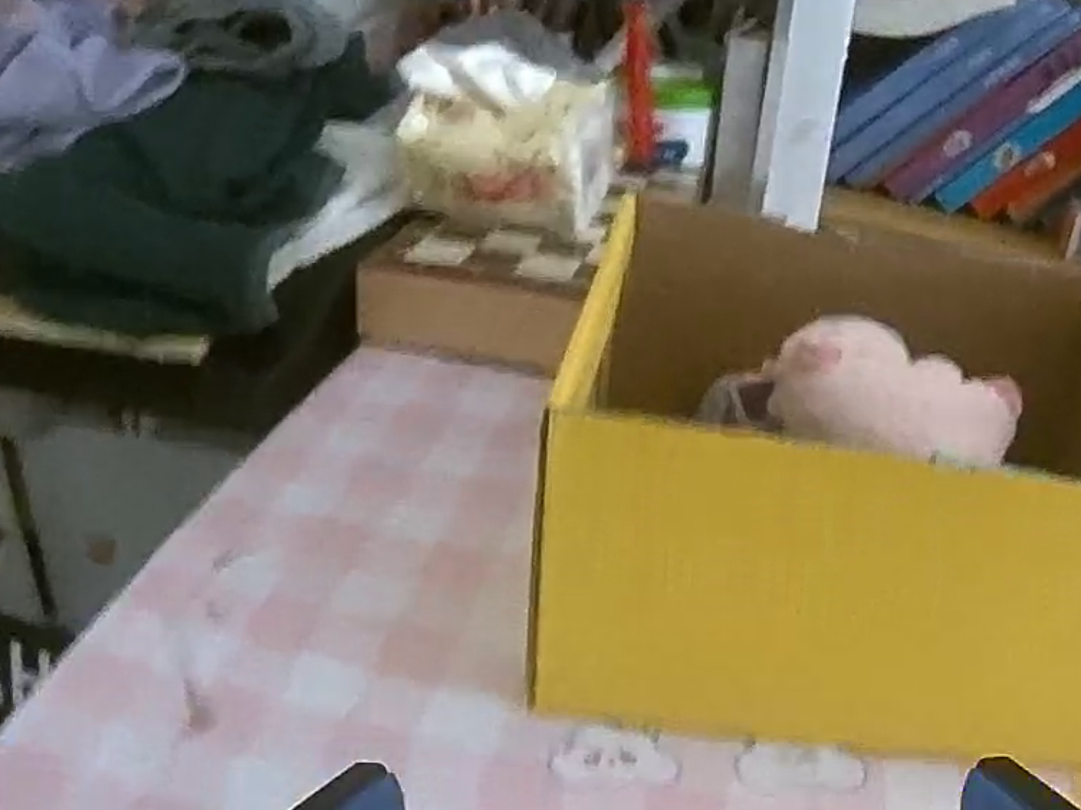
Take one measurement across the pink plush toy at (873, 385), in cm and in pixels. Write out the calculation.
Actual size ≈ 10.5 cm
Opposite edges: (770, 365), (1018, 415)
Size in the image = √((1018 - 770)² + (415 - 365)²) = 253 px
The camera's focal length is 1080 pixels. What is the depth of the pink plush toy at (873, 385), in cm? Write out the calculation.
Depth = focal length · actual size / size in the image = 1080 · 10.5 / 253 = 44.8 cm
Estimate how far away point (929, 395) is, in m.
0.425
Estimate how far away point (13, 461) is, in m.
1.059
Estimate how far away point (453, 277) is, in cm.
54.8
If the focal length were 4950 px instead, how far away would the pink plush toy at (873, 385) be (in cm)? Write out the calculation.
Depth = focal length · actual size / size in the image = 4950 · 10.5 / 253 = 205.4 cm
